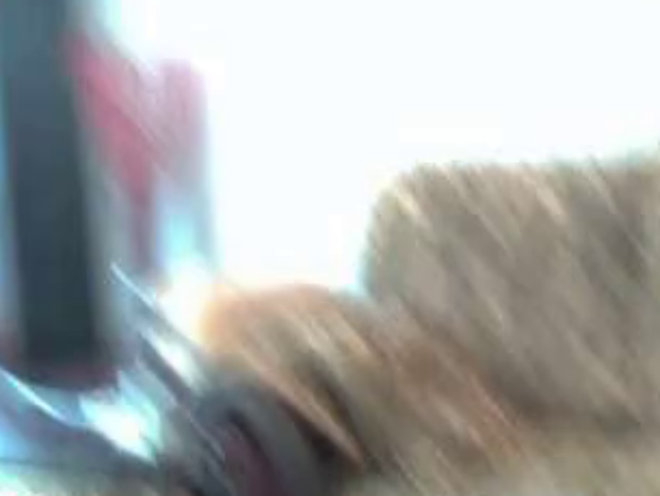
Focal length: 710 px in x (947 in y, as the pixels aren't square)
**From where this photo was taken, how far away is the point at (340, 85) in metres? Digits only.**
1.74

**What's the depth of the point at (451, 5) in this frame in metres? Digits only.**
1.58

**Could you check if the point at (628, 226) is closer to the camera than 3 metres? (Y/N)**
Y

**How far back from the lens is the point at (293, 395) in metres? Digits only.**
1.09

**How much distance lies between the point at (555, 371) and the point at (293, 395), point to point in metres? Digits only.**
0.49

**hey which is further back, the point at (555, 371) or the point at (392, 468)**
point at (555, 371)

**What's the length of the vector from the point at (628, 226) to the point at (392, 468) in metres? Digits only.**
0.55

**Quick check: how far is the point at (451, 5) from the point at (451, 243) in metres? Digits only.**
0.45

